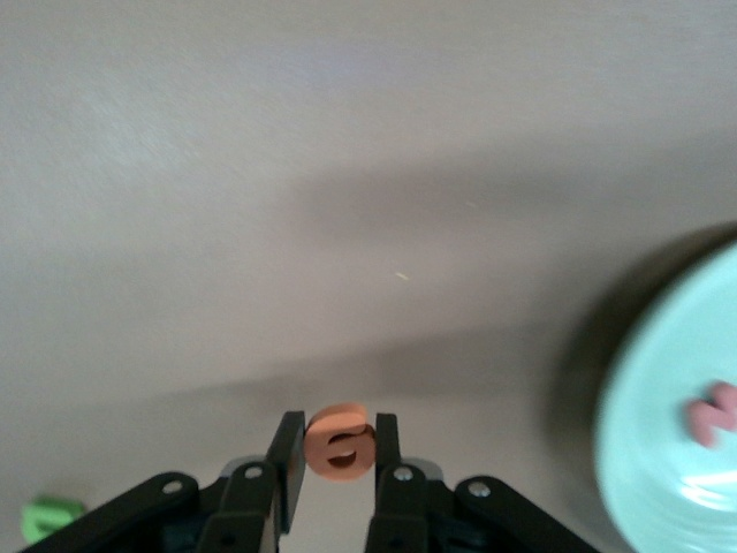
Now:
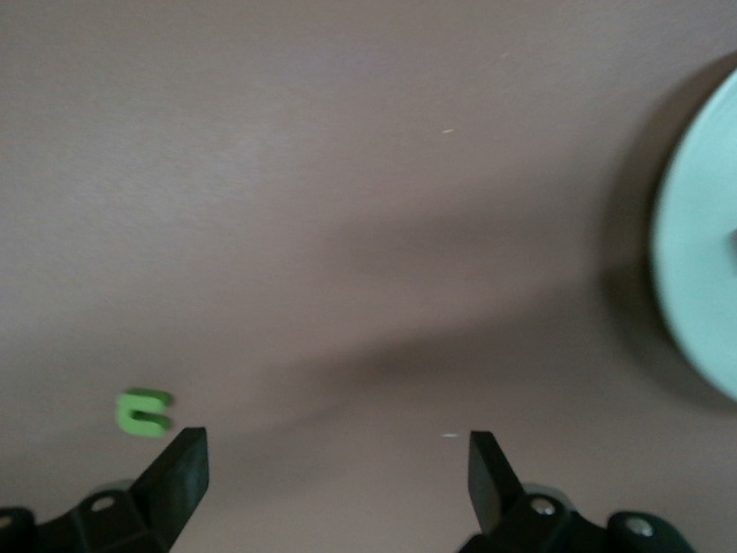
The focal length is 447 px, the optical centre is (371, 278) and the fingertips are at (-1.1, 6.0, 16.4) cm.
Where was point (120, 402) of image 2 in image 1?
[26, 514]
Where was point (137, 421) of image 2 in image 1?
[42, 533]
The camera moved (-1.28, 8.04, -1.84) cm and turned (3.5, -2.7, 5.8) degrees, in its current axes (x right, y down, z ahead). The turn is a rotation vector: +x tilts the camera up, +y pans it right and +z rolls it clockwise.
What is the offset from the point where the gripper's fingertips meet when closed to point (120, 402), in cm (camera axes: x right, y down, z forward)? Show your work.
In image 1: (26, 514)
Lens distortion: small
Corrected for the turn = (26, 514) rotated by (-3.5, 2.7, -5.8) degrees = (73, 575)
Shift in y = 575 - 402 = 173 px
Pixels from centre = 575 - 278 = 297 px
Depth = (focal length * move down - pixels from centre * move ahead) / shift = (447 * 8.04 - 297 * (-1.84)) / 173 = (3593.88 - (-546.48)) / 173 = 4140.36 / 173 = 23.9 cm
Right of the camera ≈ -13.6 cm
Down from the camera ≈ 6.7 cm
Offset = (right, down, depth) - fingertips = (-13.6, 6.7, 23.9) - (-1.1, 6.0, 16.4) = (-12.5, 0.7, 7.5) cm
Would the fingertips close on that exact spot? no
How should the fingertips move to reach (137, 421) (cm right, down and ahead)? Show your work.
In image 1: (42, 533)
Lens distortion: small
Corrected for the turn = (42, 533) rotated by (-3.5, 2.7, -5.8) degrees = (90, 593)
Shift in y = 593 - 421 = 172 px
Pixels from centre = 593 - 278 = 315 px
Depth = (focal length * move down - pixels from centre * move ahead) / shift = (447 * 8.04 - 315 * (-1.84)) / 172 = (3593.88 - (-579.6)) / 172 = 4173.48 / 172 = 24.3 cm
Right of the camera = (x - centre x) * depth / focal length = (137 - 371) * 24.3 / 447 = -12.7 cm
Down from the camera = (y - centre y) * depth / focal length = (421 - 278) * 24.3 / 447 = 7.8 cm
Offset = (right, down, depth) - fingertips = (-12.7, 7.8, 24.3) - (-1.1, 6.0, 16.4) = (-11.6, 1.8, 7.9) cm
Would the fingertips close on that exact spot? no
